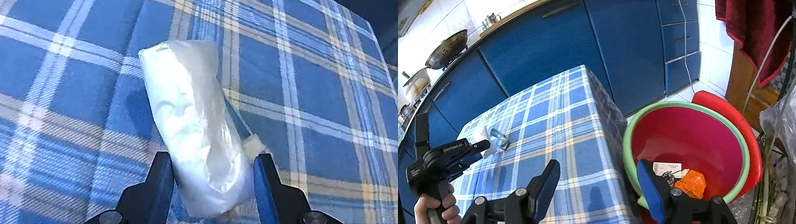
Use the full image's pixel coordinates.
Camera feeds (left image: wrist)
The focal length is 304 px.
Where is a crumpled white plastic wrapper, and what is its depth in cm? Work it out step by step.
Location: (196, 125)
Edge pixels: (177, 39), (234, 207)
Span in the image = sqrt((234 - 177)^2 + (207 - 39)^2) = 177 px
Real span ≈ 7.0 cm
Depth = focal length * real span / span in the image = 304 * 7.0 / 177 = 12.0 cm
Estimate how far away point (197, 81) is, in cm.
11.8
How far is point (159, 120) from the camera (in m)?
0.12
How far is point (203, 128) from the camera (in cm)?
11.4
